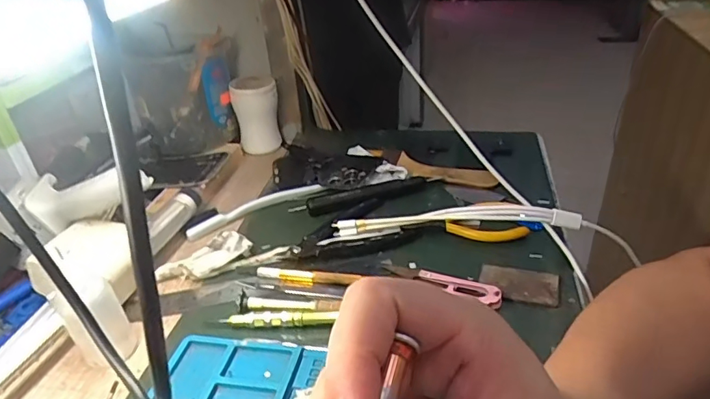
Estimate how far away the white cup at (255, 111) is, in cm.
62.5
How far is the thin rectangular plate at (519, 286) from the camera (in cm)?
40.4
